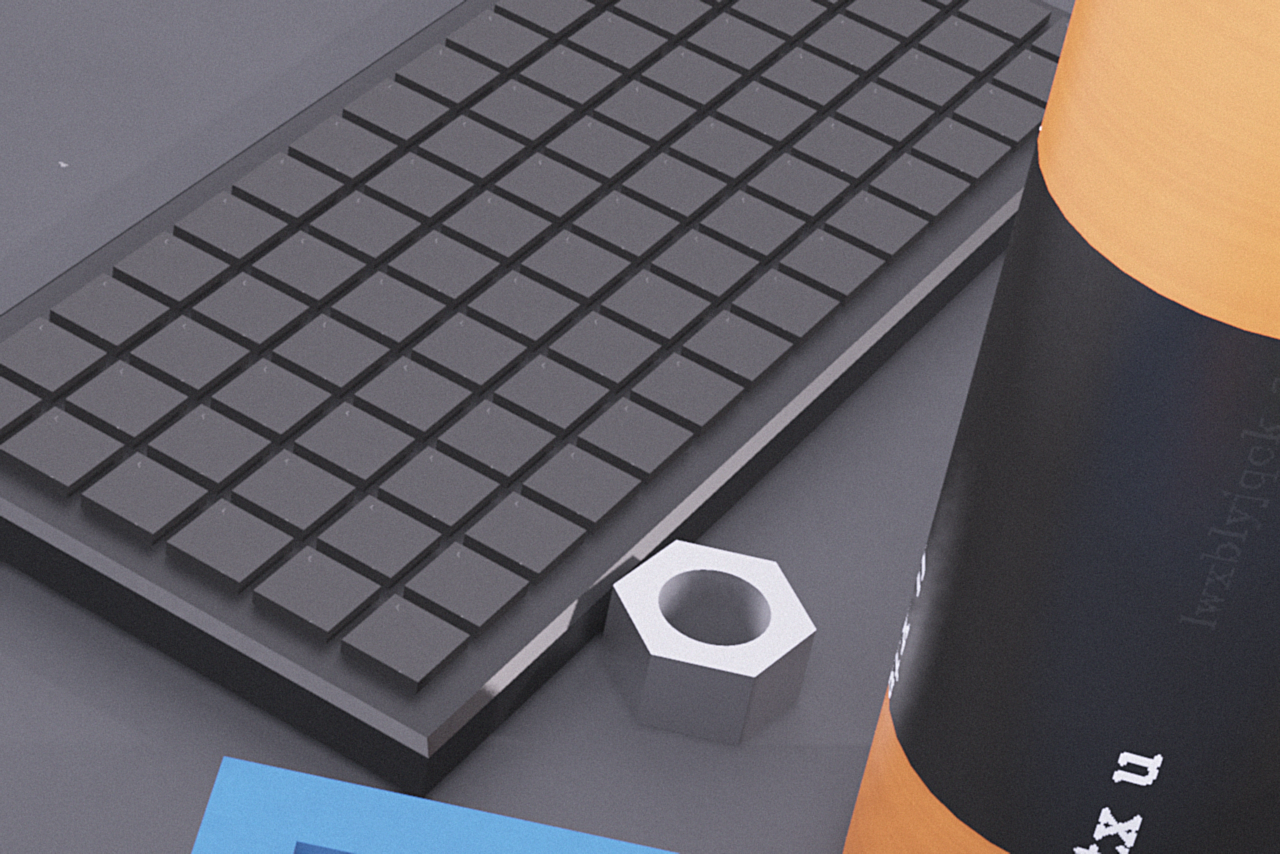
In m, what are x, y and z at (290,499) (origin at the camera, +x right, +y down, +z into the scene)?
(-0.063, 0.013, 0.663)

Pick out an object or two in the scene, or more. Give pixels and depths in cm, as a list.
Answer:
- nut [699,672]: 64.7 cm

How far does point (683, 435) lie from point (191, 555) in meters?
0.10

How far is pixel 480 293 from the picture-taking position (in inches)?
28.58

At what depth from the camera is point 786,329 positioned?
72.8 centimetres

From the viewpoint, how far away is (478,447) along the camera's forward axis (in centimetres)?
68.4

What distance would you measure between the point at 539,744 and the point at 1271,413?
0.569 feet

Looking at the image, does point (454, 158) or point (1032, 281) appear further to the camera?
point (454, 158)

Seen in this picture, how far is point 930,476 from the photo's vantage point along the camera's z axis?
72.6 cm

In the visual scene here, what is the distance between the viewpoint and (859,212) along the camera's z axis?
0.76m

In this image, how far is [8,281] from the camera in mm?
728

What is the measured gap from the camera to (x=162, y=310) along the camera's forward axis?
70.0cm

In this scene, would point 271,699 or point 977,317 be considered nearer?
point 271,699

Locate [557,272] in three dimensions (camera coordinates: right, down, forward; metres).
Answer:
(-0.016, -0.031, 0.730)

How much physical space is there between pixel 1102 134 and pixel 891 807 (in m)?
0.14

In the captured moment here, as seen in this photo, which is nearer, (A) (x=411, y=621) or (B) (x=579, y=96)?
(A) (x=411, y=621)

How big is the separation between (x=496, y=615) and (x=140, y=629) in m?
0.06

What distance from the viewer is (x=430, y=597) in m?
0.65
